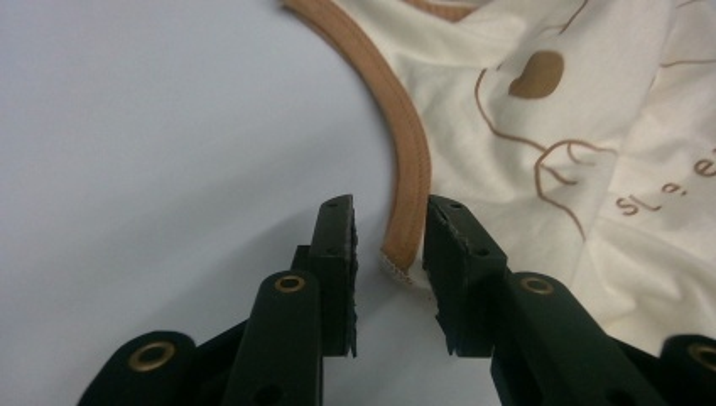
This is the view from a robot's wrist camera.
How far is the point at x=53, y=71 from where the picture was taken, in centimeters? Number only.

14.4

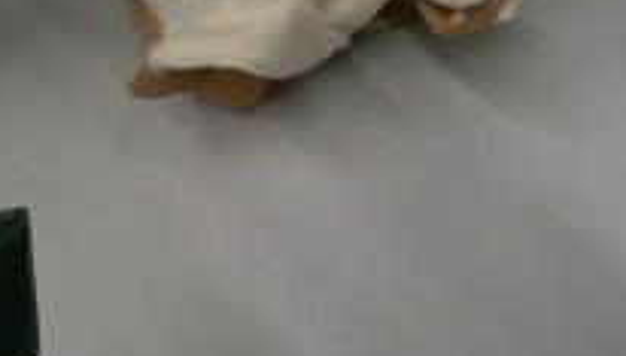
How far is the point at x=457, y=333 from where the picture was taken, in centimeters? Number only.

15.4

